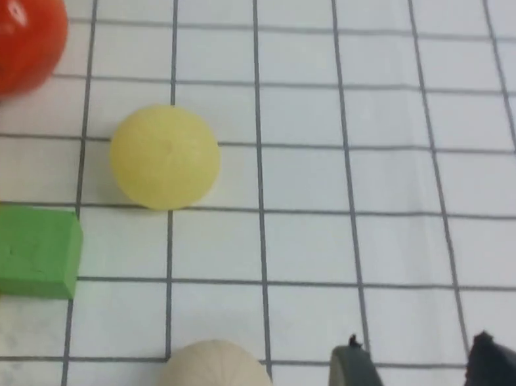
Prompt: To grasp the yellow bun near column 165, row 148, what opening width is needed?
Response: A grasp on the yellow bun near column 165, row 148 requires a jaw opening of about 5.5 cm.

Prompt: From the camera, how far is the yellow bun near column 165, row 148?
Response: In this image, the depth of the yellow bun near column 165, row 148 is roughly 28.6 cm.

